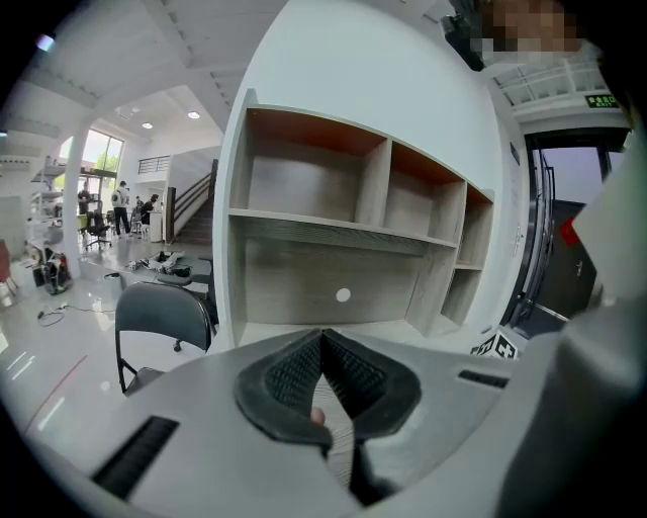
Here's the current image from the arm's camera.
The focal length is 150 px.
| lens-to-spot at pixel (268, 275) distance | 42 cm |
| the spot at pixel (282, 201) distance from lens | 38 cm |
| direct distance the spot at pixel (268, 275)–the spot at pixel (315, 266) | 14 cm |
